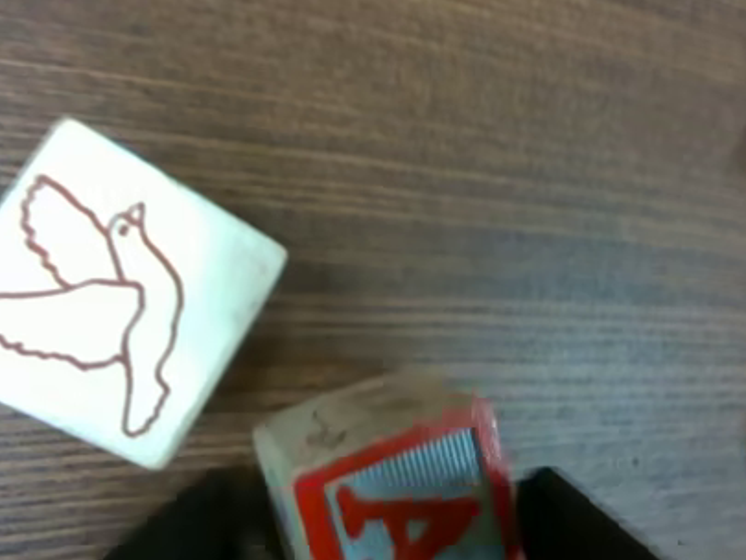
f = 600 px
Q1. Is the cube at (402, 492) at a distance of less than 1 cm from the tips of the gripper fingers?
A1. no

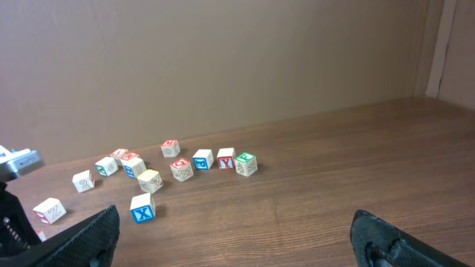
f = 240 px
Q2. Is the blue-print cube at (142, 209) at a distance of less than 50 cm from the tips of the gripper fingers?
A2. yes

